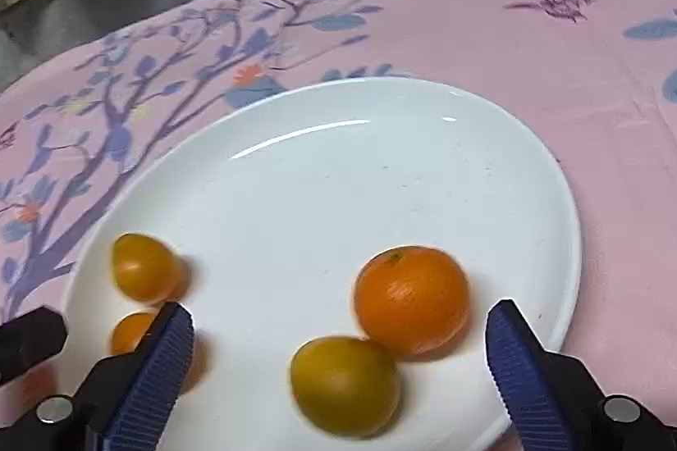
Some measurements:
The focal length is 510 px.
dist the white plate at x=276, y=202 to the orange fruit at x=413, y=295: 134mm
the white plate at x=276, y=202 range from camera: 289mm
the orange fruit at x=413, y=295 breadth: 43mm
